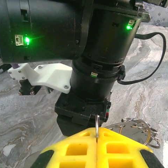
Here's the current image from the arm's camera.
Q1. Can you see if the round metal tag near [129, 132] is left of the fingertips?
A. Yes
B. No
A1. B.

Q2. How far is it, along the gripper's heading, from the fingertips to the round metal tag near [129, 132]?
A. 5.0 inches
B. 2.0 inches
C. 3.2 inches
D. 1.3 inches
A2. A.

